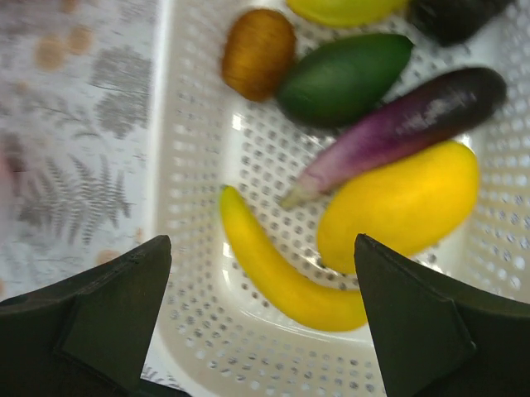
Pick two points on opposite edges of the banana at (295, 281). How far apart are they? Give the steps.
Actual size ≈ 13.2 cm
Edges: (221, 220), (353, 329)
Size in pixels = √((353 − 221)² + (329 − 220)²) = 171 px
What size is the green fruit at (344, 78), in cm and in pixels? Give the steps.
Actual size ≈ 9.3 cm
Edges: (290, 117), (404, 36)
Size in pixels = √((404 − 290)² + (117 − 36)²) = 140 px
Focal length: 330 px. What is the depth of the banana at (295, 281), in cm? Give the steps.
Depth = focal length × actual size / size in pixels = 330 × 13.2 / 171 = 25.5 cm
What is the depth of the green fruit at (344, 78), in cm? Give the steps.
Depth = focal length × actual size / size in pixels = 330 × 9.3 / 140 = 21.9 cm
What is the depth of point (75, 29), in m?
0.33
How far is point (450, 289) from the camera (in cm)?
8.5
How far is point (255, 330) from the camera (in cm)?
28.6
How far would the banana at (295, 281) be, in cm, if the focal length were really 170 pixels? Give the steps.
Depth = focal length × actual size / size in pixels = 170 × 13.2 / 171 = 13.1 cm
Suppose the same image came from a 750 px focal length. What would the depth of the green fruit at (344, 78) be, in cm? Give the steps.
Depth = focal length × actual size / size in pixels = 750 × 9.3 / 140 = 49.8 cm
